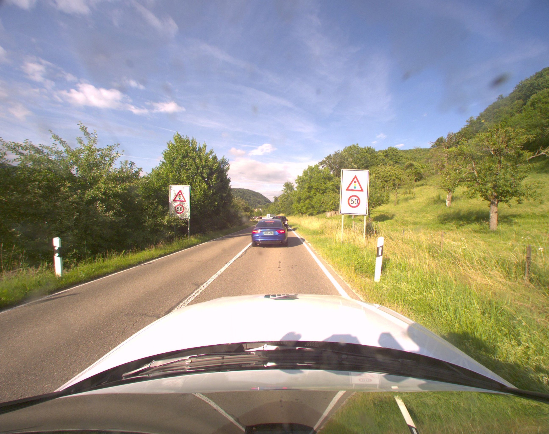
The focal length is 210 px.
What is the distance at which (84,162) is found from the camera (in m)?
10.0

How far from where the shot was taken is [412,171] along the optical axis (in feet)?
136

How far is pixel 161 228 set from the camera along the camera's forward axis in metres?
11.3

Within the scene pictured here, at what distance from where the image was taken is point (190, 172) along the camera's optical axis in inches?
674

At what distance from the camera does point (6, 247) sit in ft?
19.5

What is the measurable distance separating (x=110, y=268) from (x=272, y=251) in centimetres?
547

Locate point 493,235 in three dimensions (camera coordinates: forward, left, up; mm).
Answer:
(9997, -10486, -962)

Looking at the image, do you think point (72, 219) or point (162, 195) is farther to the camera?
point (162, 195)

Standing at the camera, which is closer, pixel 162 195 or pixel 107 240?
pixel 107 240

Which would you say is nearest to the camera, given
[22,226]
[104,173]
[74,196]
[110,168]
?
[22,226]

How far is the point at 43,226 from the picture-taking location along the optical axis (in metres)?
7.16

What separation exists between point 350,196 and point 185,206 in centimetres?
936

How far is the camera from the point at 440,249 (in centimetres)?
705

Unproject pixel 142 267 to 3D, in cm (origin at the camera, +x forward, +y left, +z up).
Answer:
(636, 422, -158)

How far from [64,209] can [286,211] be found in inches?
2605

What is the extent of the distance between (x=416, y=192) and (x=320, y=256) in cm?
3862

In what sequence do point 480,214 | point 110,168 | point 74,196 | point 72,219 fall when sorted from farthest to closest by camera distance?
1. point 480,214
2. point 110,168
3. point 74,196
4. point 72,219

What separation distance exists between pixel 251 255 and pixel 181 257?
265 cm

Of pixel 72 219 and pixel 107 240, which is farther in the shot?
pixel 107 240

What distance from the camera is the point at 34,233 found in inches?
277

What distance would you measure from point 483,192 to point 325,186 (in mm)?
34833

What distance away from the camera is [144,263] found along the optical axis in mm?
7000

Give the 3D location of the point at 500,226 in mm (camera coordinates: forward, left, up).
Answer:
(10447, -11288, -540)
